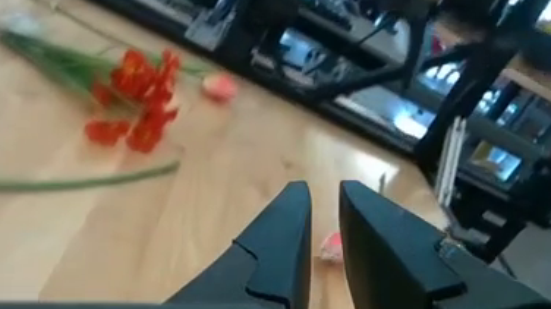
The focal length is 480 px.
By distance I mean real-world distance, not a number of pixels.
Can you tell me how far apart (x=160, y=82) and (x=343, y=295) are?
275 mm

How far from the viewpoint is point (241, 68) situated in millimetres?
748

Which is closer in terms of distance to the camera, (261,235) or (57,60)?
(261,235)

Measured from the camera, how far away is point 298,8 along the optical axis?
70.6 centimetres

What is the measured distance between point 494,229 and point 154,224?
709mm

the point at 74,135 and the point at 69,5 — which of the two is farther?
the point at 69,5

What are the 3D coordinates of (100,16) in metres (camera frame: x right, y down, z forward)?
(-0.249, -0.196, 0.663)

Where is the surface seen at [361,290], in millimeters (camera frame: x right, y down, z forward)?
(16, 25, 89)

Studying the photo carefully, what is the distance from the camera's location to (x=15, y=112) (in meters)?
0.394

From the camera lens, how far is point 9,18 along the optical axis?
20.52 inches

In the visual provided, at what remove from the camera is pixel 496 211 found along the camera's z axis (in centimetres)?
86.0

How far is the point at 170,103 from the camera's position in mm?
550

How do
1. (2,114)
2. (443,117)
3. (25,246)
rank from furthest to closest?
(443,117) → (2,114) → (25,246)

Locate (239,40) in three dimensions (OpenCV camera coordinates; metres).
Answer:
(-0.056, -0.179, 0.735)

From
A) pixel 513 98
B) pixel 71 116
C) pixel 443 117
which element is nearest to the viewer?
pixel 71 116

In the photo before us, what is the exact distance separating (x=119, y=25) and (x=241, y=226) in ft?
1.319

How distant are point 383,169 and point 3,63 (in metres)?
0.511

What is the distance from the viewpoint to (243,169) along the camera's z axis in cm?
50.7

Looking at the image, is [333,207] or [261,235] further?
[333,207]

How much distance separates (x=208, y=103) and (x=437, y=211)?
0.358 meters

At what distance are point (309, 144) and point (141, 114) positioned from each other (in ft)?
0.858

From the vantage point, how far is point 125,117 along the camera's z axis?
461mm

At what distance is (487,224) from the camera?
2.849ft
